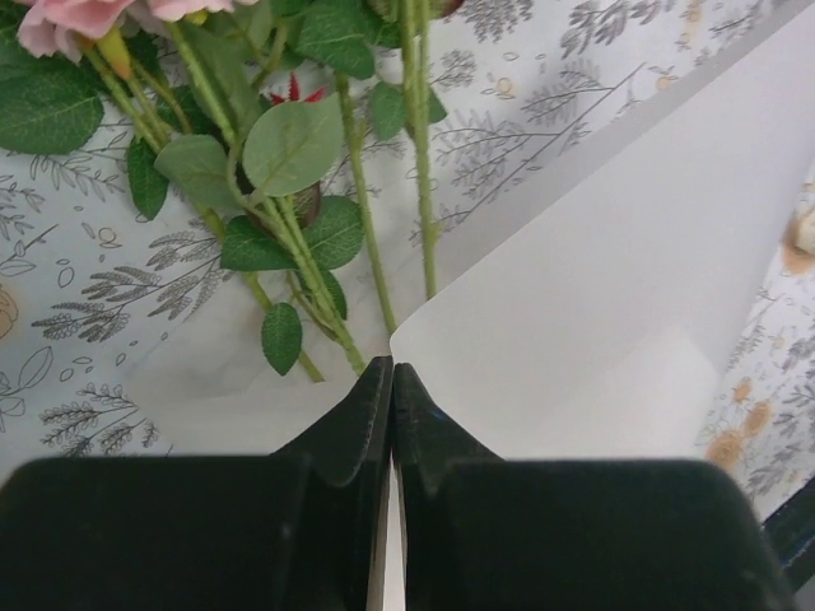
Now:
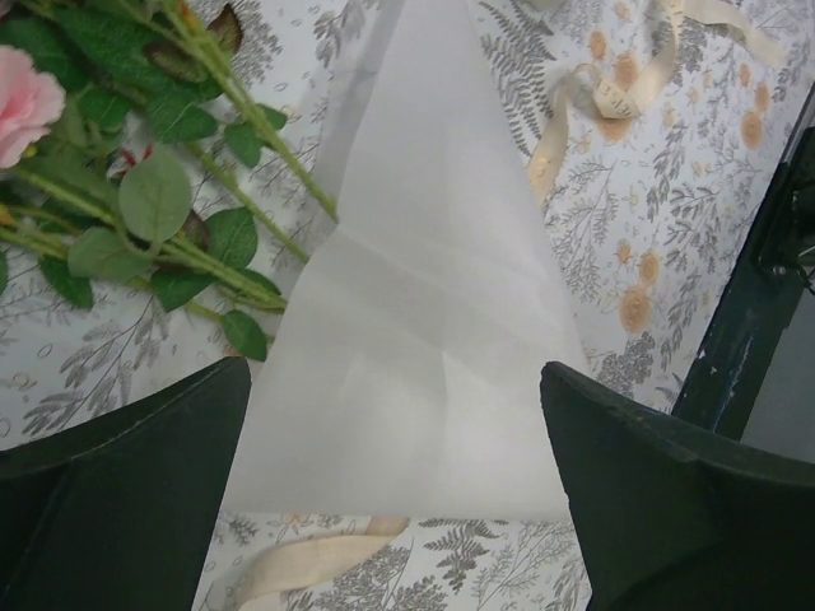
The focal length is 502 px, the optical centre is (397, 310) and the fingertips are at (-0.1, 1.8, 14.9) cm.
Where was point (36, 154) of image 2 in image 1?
[202, 25]
